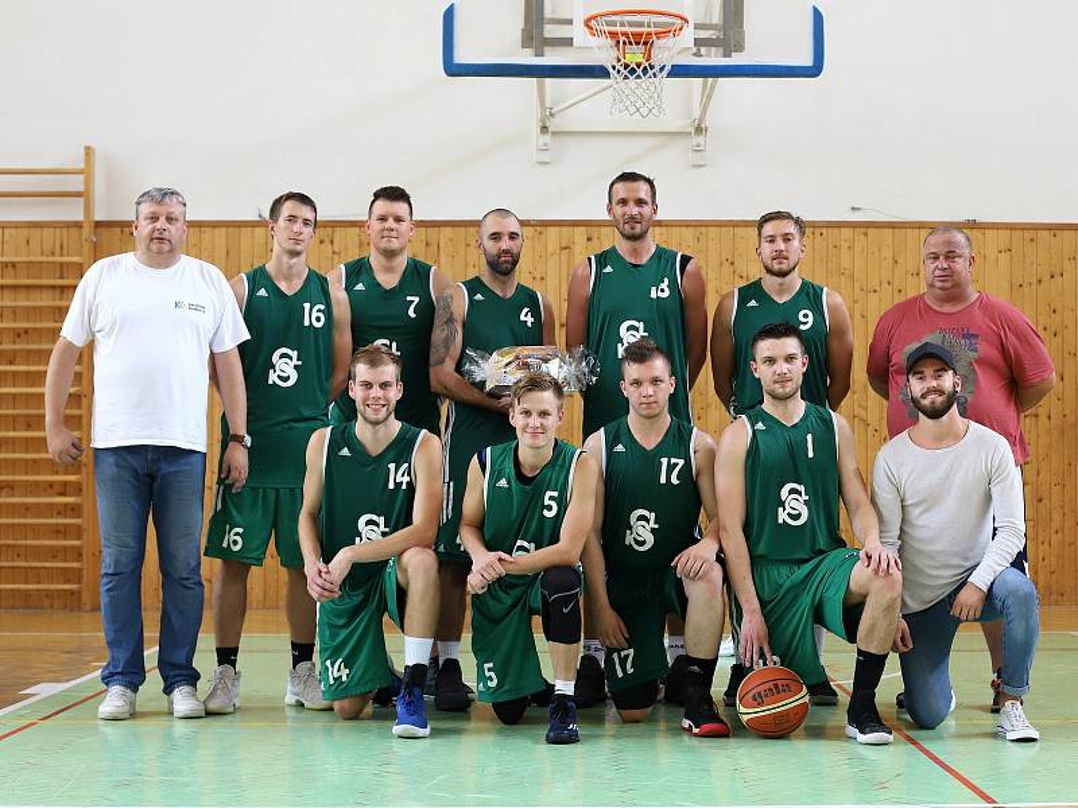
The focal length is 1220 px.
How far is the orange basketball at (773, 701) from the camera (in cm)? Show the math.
Endpoints: (772, 664), (772, 738)
True size ≈ 24.7 cm
Size in pixels = 738 − 664 = 74 px
Distance from the camera = focal length × true size / size in pixels = 1220 × 24.7 / 74 = 407.2 cm
